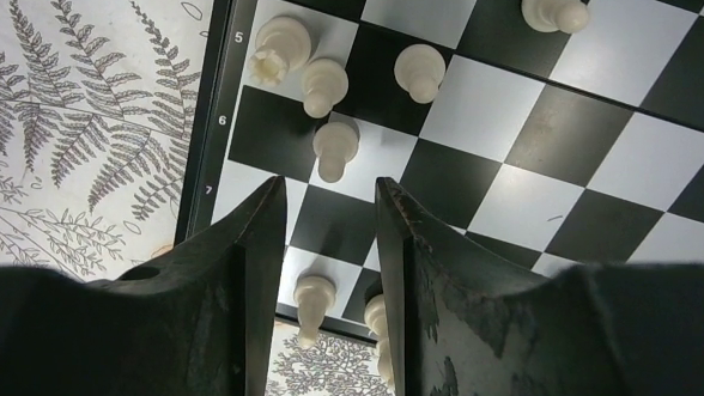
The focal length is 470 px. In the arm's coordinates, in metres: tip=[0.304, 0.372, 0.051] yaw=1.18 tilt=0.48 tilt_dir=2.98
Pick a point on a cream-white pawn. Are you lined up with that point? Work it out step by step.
Cream-white pawn: pixel (552, 6)
Spot straight below the gripper: (327, 190)
Offset right in the picture ≈ 0.062 m
Offset up in the picture ≈ 0.057 m
Picture right, in the arm's axes = (cos(yaw), sin(yaw)) = (cos(1.18), sin(1.18)) = (0.381, 0.925)
Picture up, in the arm's axes = (-sin(yaw), cos(yaw)) = (-0.925, 0.381)
Move = offset right × picture right + offset up × picture up = 0.062 × (0.381, 0.925) + 0.057 × (-0.925, 0.381) = (-0.029, 0.079) m
Goal = tip + move = (0.304, 0.372) + (-0.029, 0.079) = (0.275, 0.451) m
Distance to move = √((-0.029)² + 0.079²) = 0.084 m
Lined up (within 0.02 m)? 0.084 ≥ 0.02, so no
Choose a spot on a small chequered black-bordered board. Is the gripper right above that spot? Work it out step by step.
Small chequered black-bordered board: pixel (560, 146)
Spot straight below the gripper: (327, 190)
Offset right in the picture ≈ 0.078 m
Offset up in the picture ≈ 0.008 m
Picture right, in the arm's axes = (cos(yaw), sin(yaw)) = (cos(1.18), sin(1.18)) = (0.381, 0.925)
Picture up, in the arm's axes = (-sin(yaw), cos(yaw)) = (-0.925, 0.381)
Move = offset right × picture right + offset up × picture up = 0.078 × (0.381, 0.925) + 0.008 × (-0.925, 0.381) = (0.022, 0.075) m
Goal = tip + move = (0.304, 0.372) + (0.022, 0.075) = (0.326, 0.447) m
Distance to move = √(0.022² + 0.075²) = 0.078 m
Lined up (within 0.02 m)? 0.078 ≥ 0.02, so no
